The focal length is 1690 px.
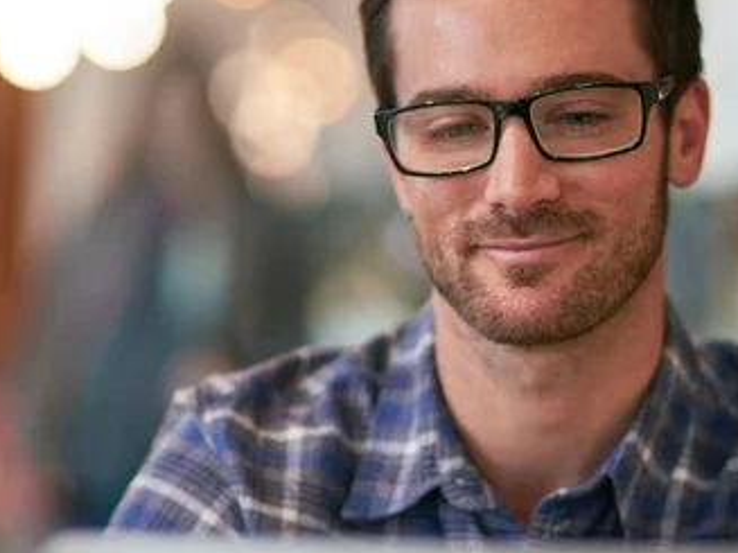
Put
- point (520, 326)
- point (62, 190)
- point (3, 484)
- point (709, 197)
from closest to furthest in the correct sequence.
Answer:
point (520, 326) → point (3, 484) → point (709, 197) → point (62, 190)

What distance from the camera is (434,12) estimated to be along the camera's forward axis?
1.35 meters

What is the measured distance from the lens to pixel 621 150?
1.35 meters

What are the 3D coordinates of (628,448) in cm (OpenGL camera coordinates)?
(21, -14, -139)

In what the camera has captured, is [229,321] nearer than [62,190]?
Yes

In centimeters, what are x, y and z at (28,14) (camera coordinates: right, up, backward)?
(-84, 65, -417)

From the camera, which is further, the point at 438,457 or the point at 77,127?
the point at 77,127

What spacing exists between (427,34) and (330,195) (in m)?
10.9

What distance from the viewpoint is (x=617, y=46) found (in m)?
1.36

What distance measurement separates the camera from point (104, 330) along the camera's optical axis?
15.5 feet

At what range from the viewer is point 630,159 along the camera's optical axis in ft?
4.46

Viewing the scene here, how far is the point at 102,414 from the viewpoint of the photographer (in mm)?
4537

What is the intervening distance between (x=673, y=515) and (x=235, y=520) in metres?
0.36

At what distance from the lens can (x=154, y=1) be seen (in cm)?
509

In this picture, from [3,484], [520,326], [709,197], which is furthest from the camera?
[709,197]

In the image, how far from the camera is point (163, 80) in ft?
17.2

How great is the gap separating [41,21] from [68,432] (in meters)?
1.15

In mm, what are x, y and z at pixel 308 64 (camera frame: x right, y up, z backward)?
(-325, 1131, -9006)

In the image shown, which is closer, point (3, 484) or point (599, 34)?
point (599, 34)

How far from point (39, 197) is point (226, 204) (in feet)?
9.05

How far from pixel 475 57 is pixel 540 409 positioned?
30 cm

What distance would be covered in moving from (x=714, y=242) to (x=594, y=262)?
438 cm

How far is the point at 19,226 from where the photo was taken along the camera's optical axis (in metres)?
7.56
